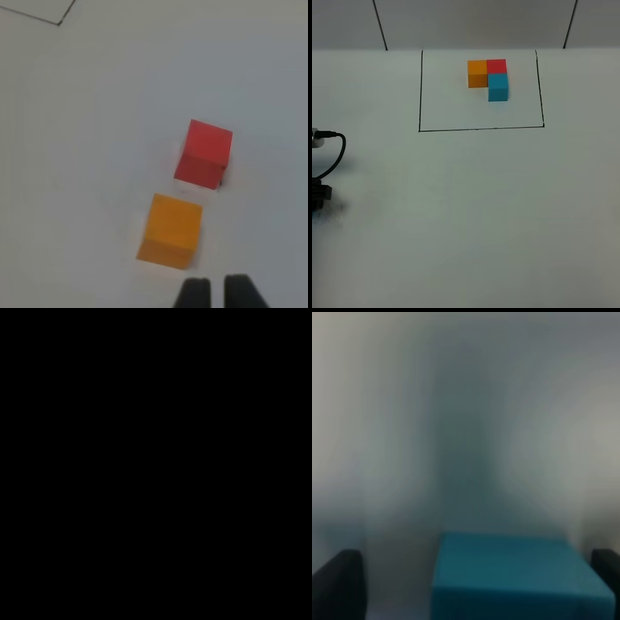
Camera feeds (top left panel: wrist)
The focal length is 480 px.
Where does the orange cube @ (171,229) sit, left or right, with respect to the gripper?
Left
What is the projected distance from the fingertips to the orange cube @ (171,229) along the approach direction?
~0.212 m
